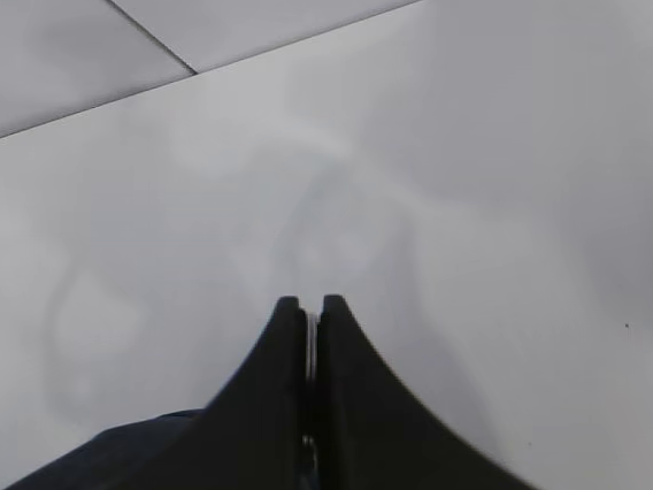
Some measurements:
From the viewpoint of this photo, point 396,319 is 9.9 in away.
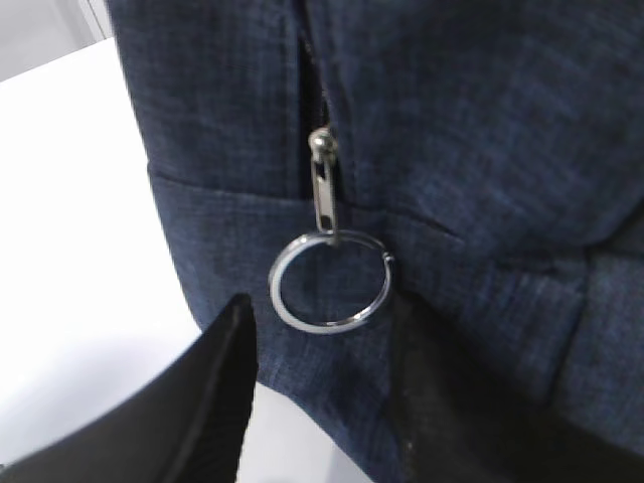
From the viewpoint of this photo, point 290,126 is 4.0 in away.
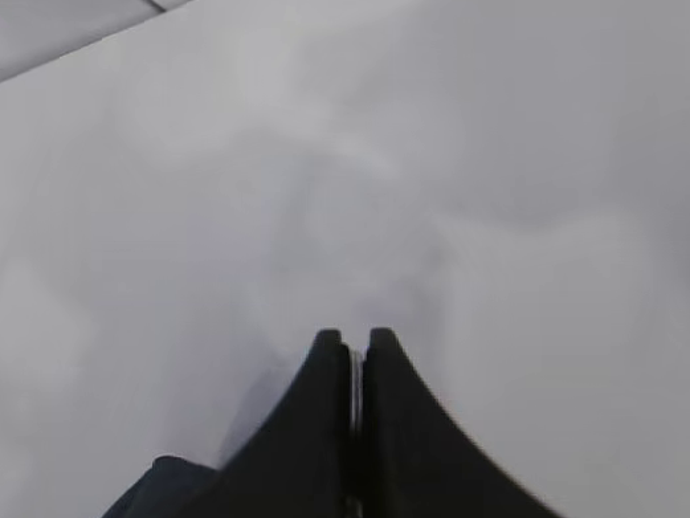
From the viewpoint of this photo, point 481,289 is 8.5 in away.
